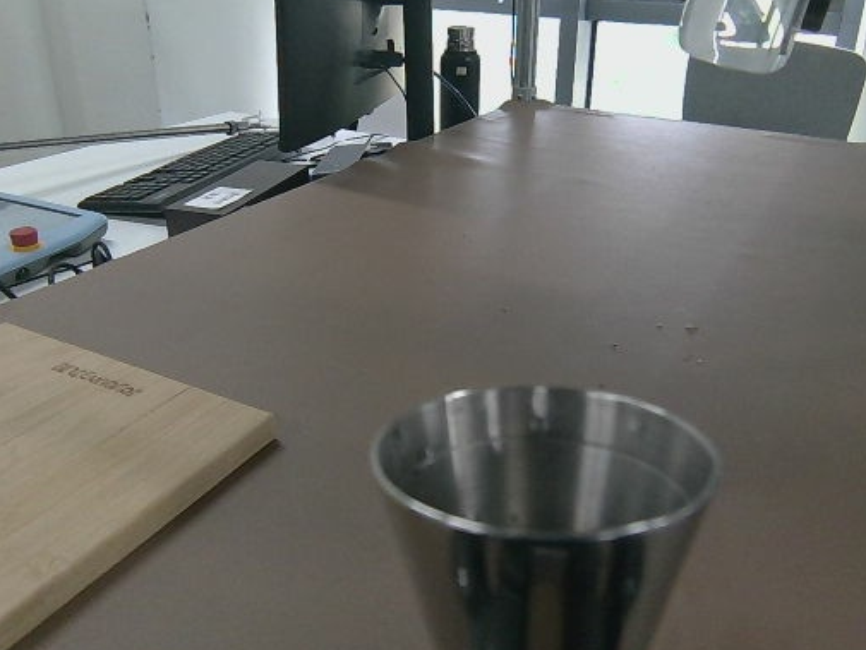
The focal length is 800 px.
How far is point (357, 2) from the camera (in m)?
1.064
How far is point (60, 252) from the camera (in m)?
0.930
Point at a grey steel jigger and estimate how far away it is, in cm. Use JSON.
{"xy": [549, 510], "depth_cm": 12.9}
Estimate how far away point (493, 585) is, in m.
0.100
